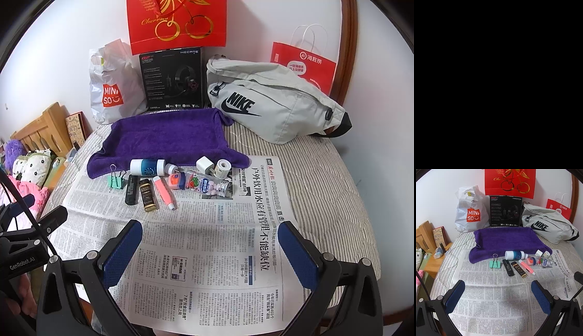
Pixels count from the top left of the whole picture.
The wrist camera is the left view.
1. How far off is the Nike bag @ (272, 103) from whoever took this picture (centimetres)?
about 34.5 cm
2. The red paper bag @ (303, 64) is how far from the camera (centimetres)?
about 35.5 cm
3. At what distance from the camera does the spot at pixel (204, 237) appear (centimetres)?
about 24.6 cm
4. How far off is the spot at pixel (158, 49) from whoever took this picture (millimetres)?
about 365 mm
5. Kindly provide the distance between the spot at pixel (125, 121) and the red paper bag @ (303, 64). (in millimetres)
about 618 mm
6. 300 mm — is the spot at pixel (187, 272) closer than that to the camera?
yes
